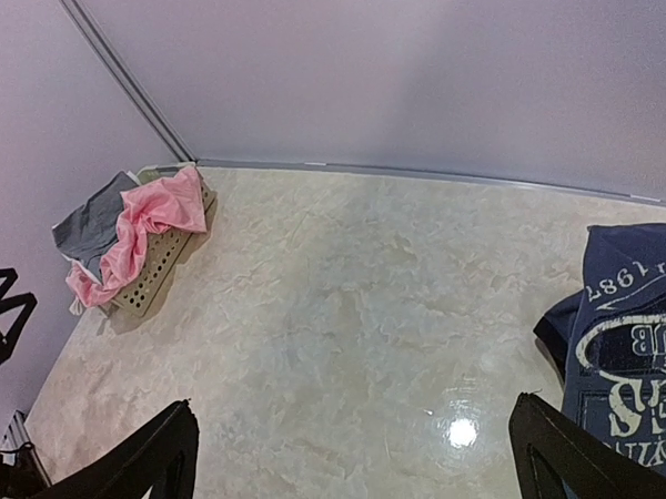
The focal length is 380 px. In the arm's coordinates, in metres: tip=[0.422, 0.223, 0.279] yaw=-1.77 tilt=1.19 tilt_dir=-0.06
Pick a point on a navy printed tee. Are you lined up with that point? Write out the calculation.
Navy printed tee: pixel (623, 338)
Where the gripper would land if it went straight down: (459, 477)
Offset right in the picture ≈ 0.143 m
Offset up in the picture ≈ 0.060 m
Picture right, in the arm's axes = (cos(yaw), sin(yaw)) = (cos(-1.77), sin(-1.77)) = (-0.198, -0.980)
Picture up, in the arm's axes = (-sin(yaw), cos(yaw)) = (0.980, -0.198)
Move = offset right * picture right + offset up * picture up = 0.143 * (-0.198, -0.980) + 0.060 * (0.980, -0.198) = (0.030, -0.152) m
Goal = tip + move = (0.422, 0.223) + (0.030, -0.152) = (0.452, 0.071) m
Length of the move = sqrt(0.030^2 + (-0.152)^2) = 0.155 m
Lined up (within 0.02 m)? 0.155 >= 0.02, so no
